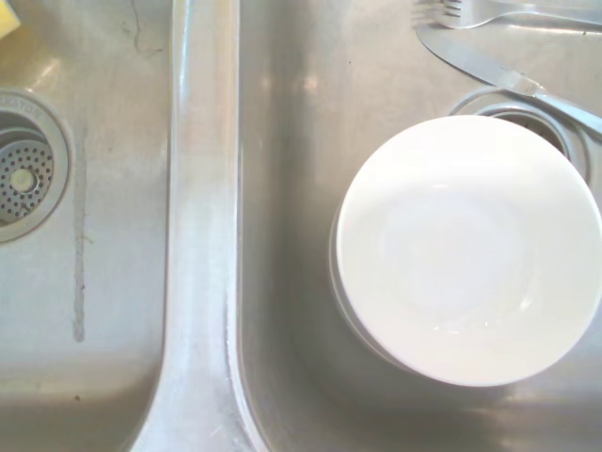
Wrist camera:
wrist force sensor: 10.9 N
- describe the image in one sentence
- A double stainless steel sink seen from above, with stacked white bowls, a knife and a fork in the right basin and a drain with a strainer in the left.
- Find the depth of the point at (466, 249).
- 29.8 cm
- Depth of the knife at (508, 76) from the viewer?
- 40.8 cm
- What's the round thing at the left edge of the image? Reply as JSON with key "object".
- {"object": "sink drain with strainer"}
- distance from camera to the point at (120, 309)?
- 40.5 cm
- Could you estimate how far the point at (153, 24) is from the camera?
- 42.2 cm
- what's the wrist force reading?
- 10.9 N
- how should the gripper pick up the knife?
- Grasp it by the handle and keep the blade pointed away from people.
